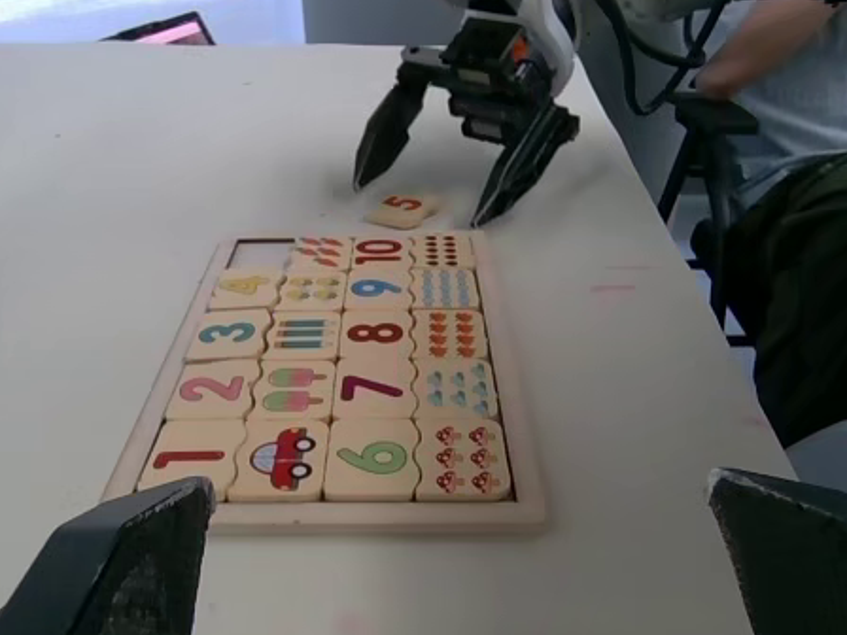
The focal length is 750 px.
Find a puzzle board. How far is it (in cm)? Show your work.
Location: (337, 382)
Edge pixels: (155, 382), (518, 382)
Span in pixels = 518 - 155 = 363 px
Real span ≈ 12.9 cm
Distance from the camera = focal length · real span / span in pixels = 750 · 12.9 / 363 = 26.7 cm
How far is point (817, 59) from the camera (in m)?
1.043
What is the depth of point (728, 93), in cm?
110.0
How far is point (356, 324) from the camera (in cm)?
29.1
